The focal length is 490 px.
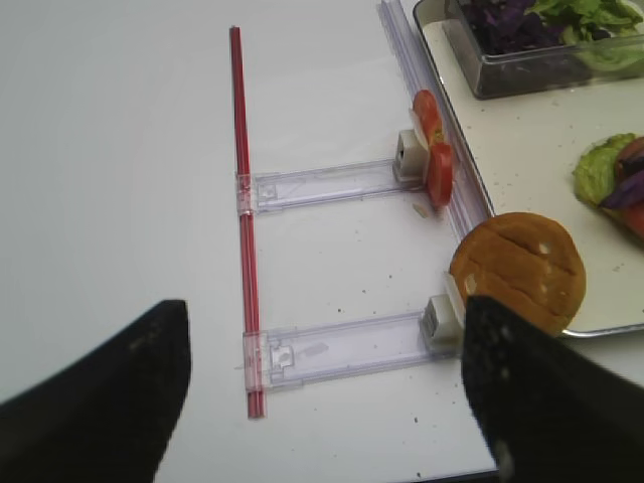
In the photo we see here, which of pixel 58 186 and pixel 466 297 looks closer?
pixel 466 297

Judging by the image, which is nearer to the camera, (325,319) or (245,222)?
(325,319)

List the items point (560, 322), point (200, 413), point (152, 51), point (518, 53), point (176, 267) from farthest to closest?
point (152, 51), point (518, 53), point (176, 267), point (200, 413), point (560, 322)

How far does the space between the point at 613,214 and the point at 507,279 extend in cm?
12.2

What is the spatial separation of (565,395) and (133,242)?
365 mm

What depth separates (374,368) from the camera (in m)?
0.325

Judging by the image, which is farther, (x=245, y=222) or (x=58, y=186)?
(x=58, y=186)

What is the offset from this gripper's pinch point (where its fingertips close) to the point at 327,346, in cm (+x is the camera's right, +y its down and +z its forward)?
(0.2, 5.9, 21.4)

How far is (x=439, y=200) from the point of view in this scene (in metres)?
0.359

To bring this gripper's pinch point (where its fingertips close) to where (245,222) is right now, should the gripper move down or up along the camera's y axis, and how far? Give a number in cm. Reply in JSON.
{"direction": "up", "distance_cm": 2.4}

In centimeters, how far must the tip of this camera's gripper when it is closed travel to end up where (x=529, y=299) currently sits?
20.9

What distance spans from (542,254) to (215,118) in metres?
0.306

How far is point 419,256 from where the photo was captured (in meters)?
0.369

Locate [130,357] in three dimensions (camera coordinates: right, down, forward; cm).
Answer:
(-3.4, 2.5, 8.8)

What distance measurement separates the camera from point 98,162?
436 millimetres

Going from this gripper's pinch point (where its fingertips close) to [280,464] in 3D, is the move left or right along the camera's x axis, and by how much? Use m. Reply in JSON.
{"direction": "left", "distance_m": 0.026}

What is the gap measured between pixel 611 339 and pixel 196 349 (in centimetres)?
27.6

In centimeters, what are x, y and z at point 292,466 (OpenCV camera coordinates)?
(-1.8, 14.8, 29.6)

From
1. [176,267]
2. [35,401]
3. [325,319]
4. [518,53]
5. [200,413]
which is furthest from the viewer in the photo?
[518,53]

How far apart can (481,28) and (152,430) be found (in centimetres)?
48.0

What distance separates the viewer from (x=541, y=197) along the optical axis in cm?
38.9

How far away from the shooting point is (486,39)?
1.547 feet

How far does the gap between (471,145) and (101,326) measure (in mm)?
325

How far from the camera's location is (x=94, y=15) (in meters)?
0.558

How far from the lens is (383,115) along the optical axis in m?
0.452

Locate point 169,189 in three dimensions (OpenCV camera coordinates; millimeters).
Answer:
(-129, -24, 416)

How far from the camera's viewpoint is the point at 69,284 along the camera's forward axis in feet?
1.217
